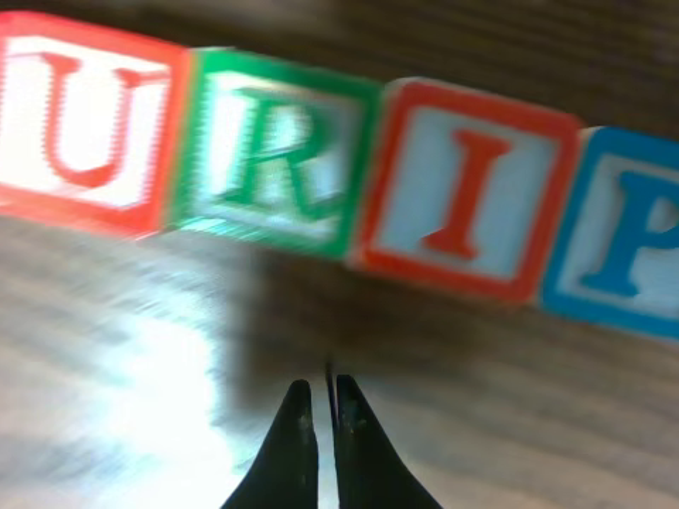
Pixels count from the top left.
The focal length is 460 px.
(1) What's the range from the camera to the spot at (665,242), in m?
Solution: 0.075
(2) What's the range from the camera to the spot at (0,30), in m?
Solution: 0.065
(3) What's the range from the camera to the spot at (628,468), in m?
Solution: 0.114
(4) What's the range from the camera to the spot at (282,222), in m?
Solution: 0.072
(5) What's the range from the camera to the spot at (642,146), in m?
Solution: 0.073
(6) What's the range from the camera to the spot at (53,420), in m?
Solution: 0.106
